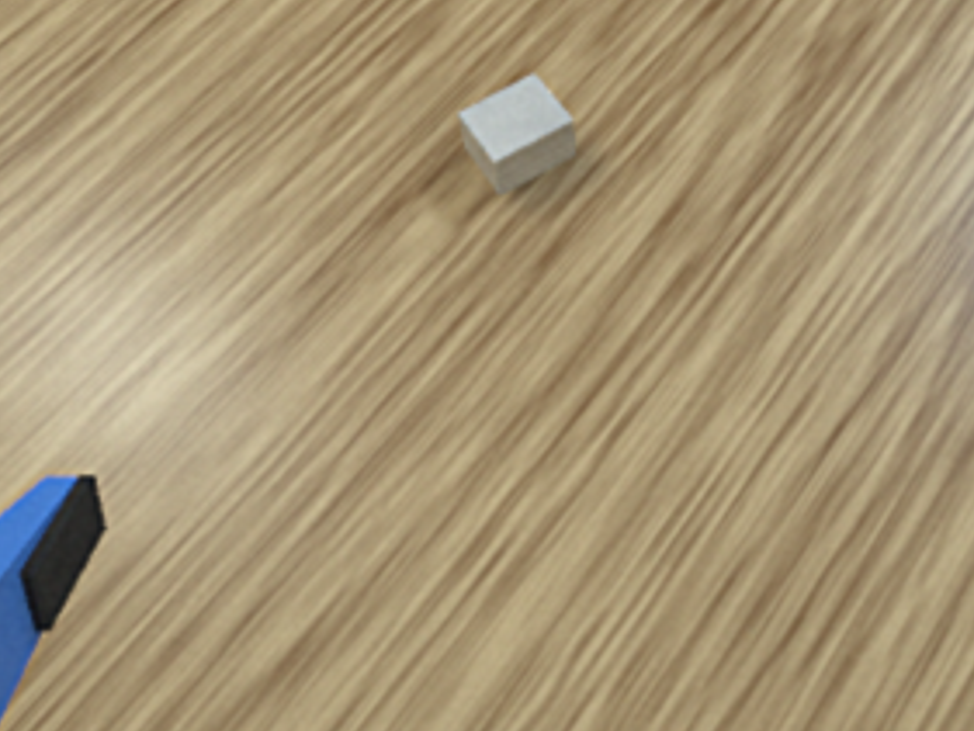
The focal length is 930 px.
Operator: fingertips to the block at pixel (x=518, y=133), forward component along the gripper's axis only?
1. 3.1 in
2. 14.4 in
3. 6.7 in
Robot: 3.
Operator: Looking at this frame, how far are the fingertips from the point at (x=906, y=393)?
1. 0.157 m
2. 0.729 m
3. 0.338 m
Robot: 1.
